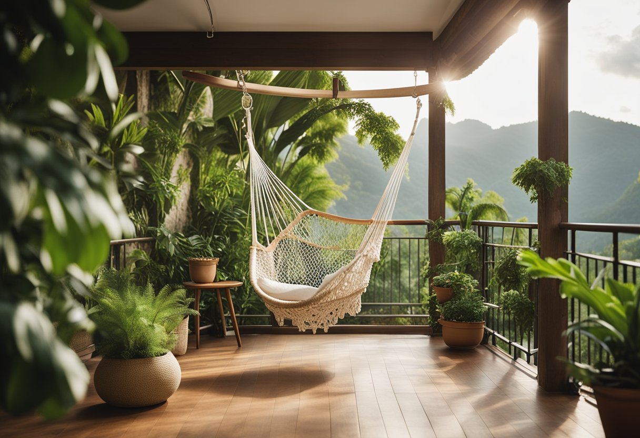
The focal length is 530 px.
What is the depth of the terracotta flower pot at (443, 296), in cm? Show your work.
Endpoints: (433, 290), (453, 290)
True size: about 13.5 cm
Apparent size = 453 - 433 = 20 px
Depth = focal length * true size / apparent size = 530 * 13.5 / 20 = 357.8 cm
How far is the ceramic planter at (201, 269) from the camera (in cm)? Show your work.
Endpoints: (188, 261), (219, 261)
True size: about 21.3 cm
Apparent size = 219 - 188 = 31 px
Depth = focal length * true size / apparent size = 530 * 21.3 / 31 = 364.2 cm
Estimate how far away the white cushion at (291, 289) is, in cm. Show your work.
Endpoints: (256, 283), (316, 293)
True size: about 37.0 cm
Apparent size = sqrt((316 - 256)^2 + (293 - 283)^2) = 61 px
Depth = focal length * true size / apparent size = 530 * 37.0 / 61 = 321.5 cm
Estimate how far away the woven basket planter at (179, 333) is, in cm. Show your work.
Endpoints: (184, 317), (181, 356)
True size: about 24.8 cm
Apparent size = sqrt((184 - 181)^2 + (356 - 317)^2) = 39 px
Depth = focal length * true size / apparent size = 530 * 24.8 / 39 = 337.0 cm
